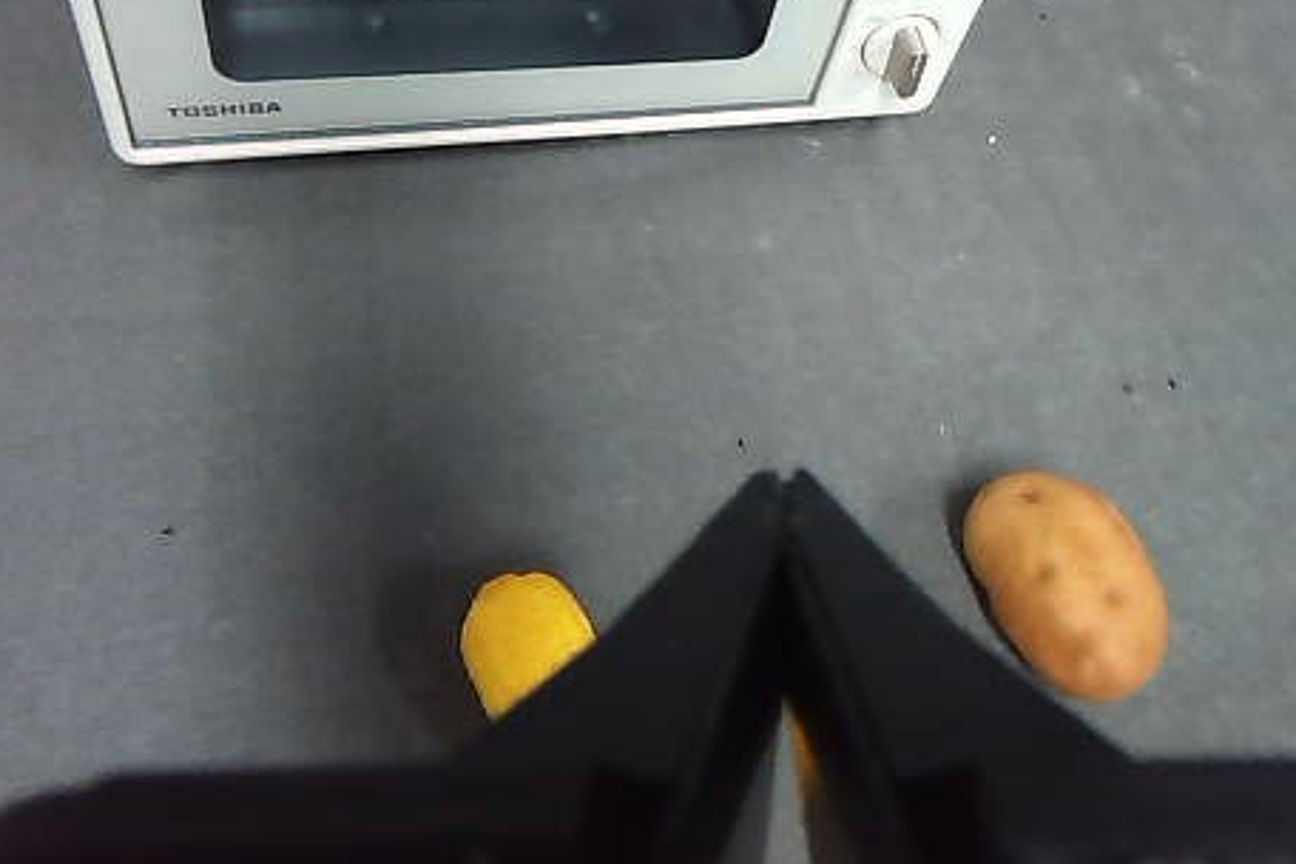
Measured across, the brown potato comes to 6.3cm.
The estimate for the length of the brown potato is 8.9cm.
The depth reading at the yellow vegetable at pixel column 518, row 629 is 43.6cm.
